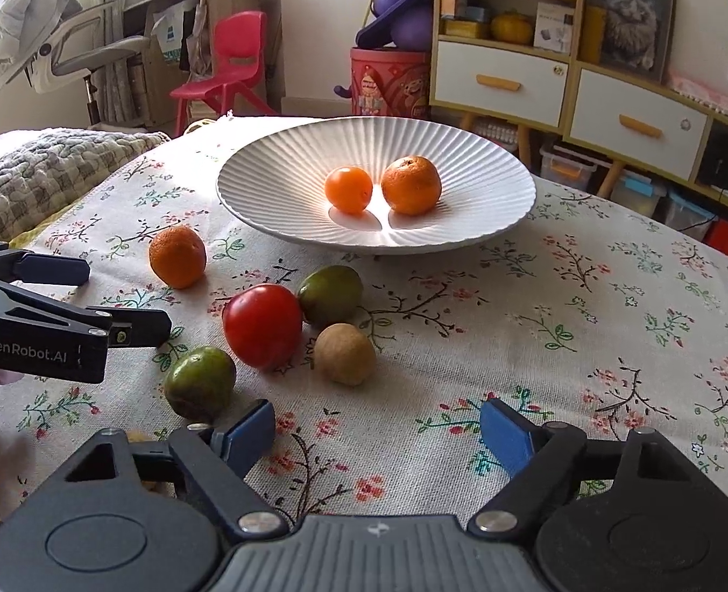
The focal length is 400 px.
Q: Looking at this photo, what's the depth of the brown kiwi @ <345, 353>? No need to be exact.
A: 6 inches.
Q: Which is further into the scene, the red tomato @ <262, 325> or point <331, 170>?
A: Point <331, 170>.
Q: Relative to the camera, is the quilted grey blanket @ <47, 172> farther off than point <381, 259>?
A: Yes.
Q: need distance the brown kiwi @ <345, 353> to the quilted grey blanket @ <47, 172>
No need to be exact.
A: 16 inches.
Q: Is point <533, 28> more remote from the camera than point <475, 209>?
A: Yes.
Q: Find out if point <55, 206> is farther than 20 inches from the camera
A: No.
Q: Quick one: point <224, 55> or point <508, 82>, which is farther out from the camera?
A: Point <224, 55>.
